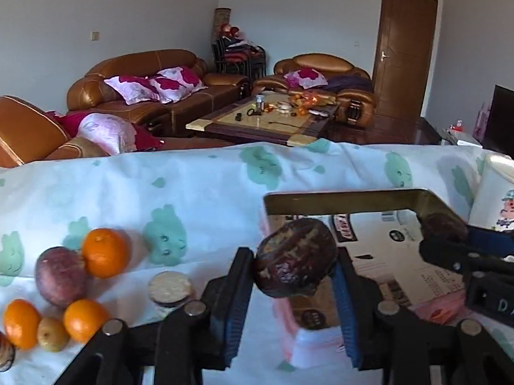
Suppose you stand behind the camera facing the same way. Which shoulder, left or right, is the purple fruit @ (60, 282) farther from?
A) left B) right

B) right

Starting your eye at the purple fruit @ (60, 282) in the image and moving it to the wrinkled dark fruit @ (295, 259), does your gaze move left or right?
A) right B) left

A) right

